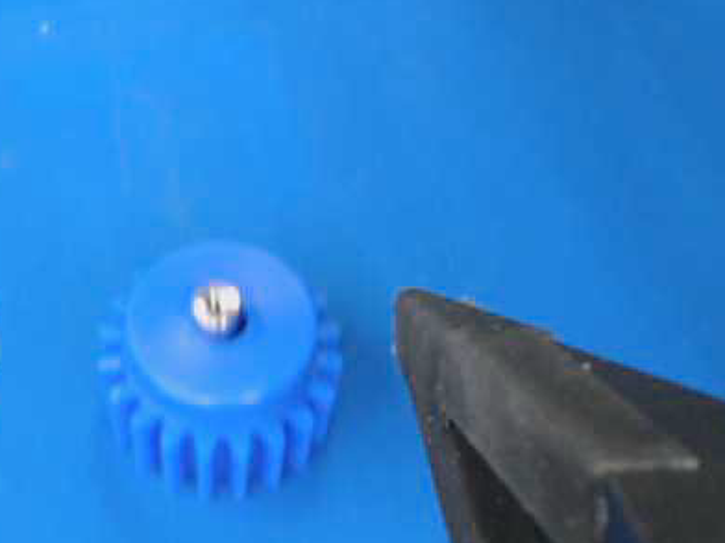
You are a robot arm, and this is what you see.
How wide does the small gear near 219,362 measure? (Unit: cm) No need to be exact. About 6 cm
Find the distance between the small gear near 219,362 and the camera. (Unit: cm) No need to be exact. About 30 cm
